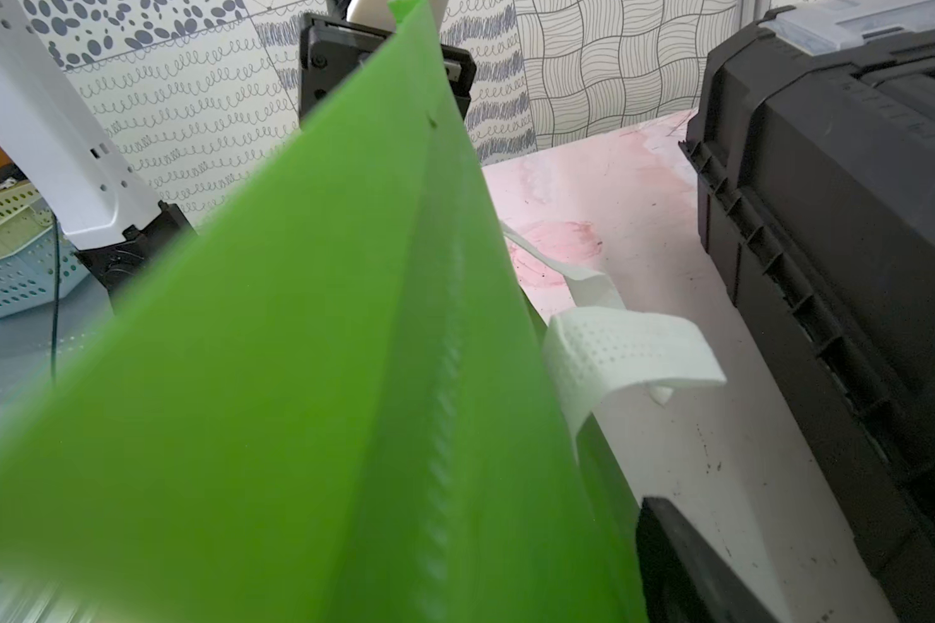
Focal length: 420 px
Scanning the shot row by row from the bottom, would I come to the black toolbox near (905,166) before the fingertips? No.
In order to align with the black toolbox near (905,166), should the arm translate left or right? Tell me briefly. Right, that's it.
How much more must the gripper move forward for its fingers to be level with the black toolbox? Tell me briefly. About 0.107 metres along the axis.
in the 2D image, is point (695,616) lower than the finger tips Yes.
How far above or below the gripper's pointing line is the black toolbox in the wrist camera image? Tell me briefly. Move 0.051 metres up.
